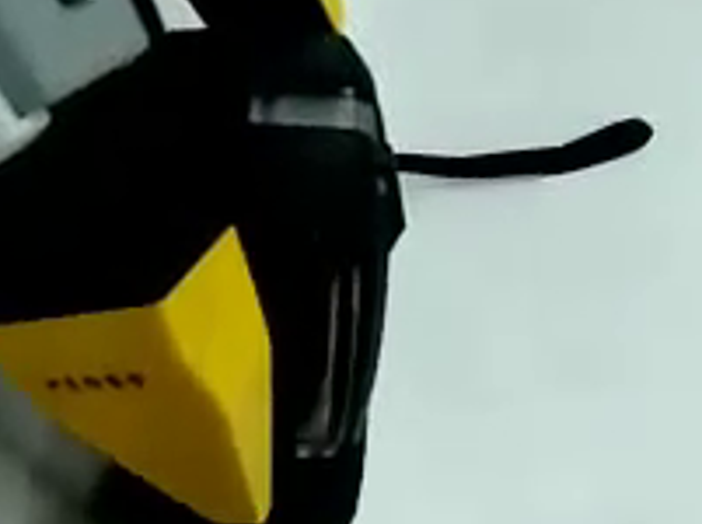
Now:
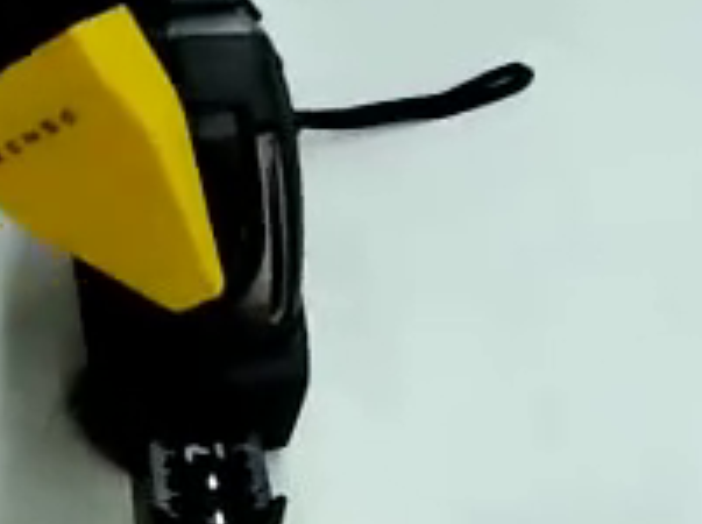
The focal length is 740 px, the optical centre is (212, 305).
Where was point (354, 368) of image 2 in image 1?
[417, 449]
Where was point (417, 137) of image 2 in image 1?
[523, 191]
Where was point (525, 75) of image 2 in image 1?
[643, 133]
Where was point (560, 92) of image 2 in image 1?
[667, 159]
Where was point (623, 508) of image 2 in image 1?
out of view
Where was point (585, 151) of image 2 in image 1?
[687, 231]
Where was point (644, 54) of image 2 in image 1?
out of view
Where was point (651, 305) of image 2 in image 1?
out of view
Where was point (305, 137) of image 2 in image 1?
[402, 178]
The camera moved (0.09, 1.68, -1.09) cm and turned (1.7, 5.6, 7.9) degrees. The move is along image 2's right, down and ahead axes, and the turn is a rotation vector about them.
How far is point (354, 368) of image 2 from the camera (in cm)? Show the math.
Same point in image 1: (417, 449)
Lens distortion: too large to triangulate
Depth ≈ 17.5 cm
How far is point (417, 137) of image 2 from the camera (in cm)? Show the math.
Same point in image 1: (523, 191)
Lens distortion: too large to triangulate
Depth ≈ 24.8 cm
